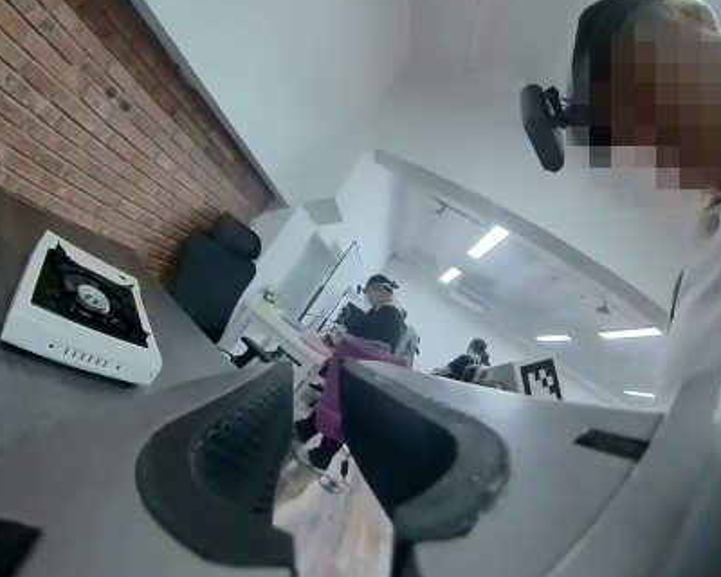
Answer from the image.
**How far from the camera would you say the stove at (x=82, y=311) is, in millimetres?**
about 319 millimetres

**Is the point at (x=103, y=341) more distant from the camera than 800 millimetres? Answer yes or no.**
no

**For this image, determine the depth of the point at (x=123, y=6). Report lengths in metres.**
about 0.323 metres

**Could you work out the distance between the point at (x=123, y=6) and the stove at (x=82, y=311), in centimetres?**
about 86.5 centimetres

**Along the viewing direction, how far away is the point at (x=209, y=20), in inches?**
about 19.5 inches

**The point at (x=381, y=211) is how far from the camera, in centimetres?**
about 375.6 centimetres

